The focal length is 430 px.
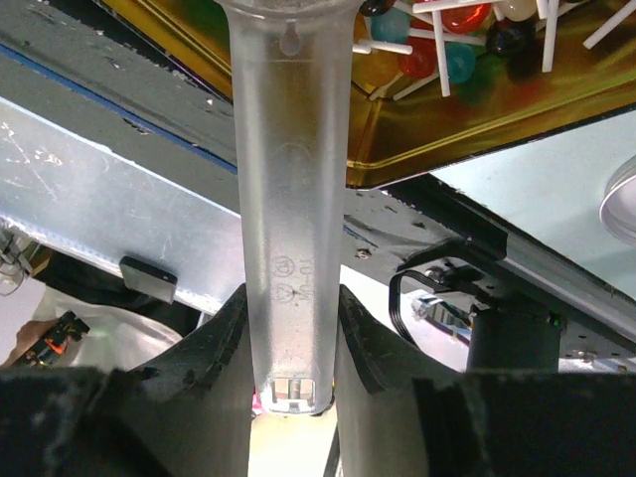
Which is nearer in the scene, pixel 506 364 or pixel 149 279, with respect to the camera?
pixel 506 364

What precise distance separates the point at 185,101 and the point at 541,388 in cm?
24.6

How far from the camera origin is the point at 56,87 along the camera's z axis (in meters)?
0.258

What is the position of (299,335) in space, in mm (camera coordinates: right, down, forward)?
(-5, 26, 115)

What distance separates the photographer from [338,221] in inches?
4.02

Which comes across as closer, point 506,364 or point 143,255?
point 506,364

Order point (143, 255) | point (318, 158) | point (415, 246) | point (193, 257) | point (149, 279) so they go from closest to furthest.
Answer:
point (318, 158) < point (415, 246) < point (193, 257) < point (143, 255) < point (149, 279)

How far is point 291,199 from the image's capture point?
0.097 m

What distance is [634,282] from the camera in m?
0.283

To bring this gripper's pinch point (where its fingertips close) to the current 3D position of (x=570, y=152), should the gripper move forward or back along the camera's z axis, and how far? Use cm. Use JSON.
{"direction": "forward", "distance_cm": 5.1}

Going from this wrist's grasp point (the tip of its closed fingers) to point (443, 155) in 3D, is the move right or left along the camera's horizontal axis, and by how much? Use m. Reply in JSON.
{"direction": "right", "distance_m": 0.056}

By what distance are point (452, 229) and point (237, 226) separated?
18.1 cm

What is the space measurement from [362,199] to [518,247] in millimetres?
117

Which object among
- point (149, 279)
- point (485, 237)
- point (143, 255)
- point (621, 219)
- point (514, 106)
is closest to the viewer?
point (514, 106)

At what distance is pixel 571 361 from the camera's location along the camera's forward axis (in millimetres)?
418

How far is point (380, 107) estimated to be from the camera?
187mm

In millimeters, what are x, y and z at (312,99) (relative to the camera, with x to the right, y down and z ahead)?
(-1, -28, 87)

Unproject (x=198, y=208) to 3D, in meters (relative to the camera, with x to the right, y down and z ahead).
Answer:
(-0.102, -0.026, 0.360)

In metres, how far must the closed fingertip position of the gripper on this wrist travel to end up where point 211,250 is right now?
0.319

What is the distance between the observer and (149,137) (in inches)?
11.01

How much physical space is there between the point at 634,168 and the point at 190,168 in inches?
9.98

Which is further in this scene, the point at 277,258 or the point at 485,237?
the point at 485,237

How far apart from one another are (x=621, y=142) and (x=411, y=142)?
0.093 metres

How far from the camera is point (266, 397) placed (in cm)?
12.5

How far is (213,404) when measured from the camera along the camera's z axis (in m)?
0.069

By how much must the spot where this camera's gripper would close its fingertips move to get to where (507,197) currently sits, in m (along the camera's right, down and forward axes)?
(0.113, -0.041, 0.093)

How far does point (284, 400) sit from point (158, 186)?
267 millimetres
